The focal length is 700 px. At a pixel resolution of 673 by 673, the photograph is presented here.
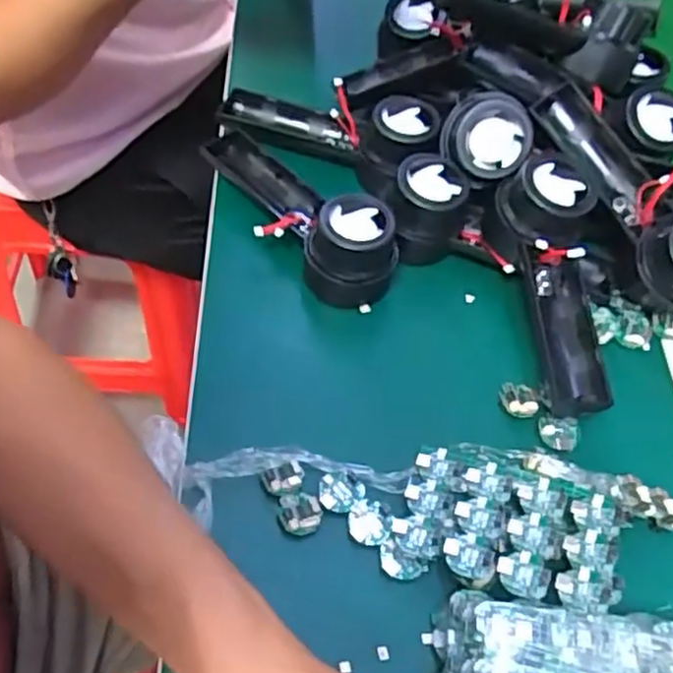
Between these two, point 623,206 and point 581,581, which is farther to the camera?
point 623,206

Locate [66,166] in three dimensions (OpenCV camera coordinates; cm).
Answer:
(-26.4, -16.3, 68.2)

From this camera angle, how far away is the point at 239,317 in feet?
1.562

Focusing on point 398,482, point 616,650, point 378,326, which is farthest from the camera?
point 378,326

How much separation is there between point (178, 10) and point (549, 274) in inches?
16.30

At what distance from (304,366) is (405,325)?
0.071 meters

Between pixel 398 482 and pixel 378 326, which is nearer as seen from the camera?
pixel 398 482

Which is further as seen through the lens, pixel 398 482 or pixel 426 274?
pixel 426 274

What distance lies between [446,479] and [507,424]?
6.4cm

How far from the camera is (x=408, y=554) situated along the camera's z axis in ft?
1.164

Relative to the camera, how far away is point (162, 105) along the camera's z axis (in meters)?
0.685

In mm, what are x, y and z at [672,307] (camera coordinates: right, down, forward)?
(210, -16, 455)

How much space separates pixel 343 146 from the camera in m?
0.522

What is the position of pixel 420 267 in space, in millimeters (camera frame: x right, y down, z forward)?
(56, -45, 480)

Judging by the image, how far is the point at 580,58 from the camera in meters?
0.509

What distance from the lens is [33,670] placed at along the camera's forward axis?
417mm

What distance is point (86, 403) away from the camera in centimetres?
32.1

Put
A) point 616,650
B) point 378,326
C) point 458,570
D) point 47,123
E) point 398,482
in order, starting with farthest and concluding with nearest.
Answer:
1. point 47,123
2. point 378,326
3. point 398,482
4. point 458,570
5. point 616,650

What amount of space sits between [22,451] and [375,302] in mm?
239

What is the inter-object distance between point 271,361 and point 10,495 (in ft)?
0.636

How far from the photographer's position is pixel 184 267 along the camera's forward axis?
2.614 feet

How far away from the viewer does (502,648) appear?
30.2 centimetres
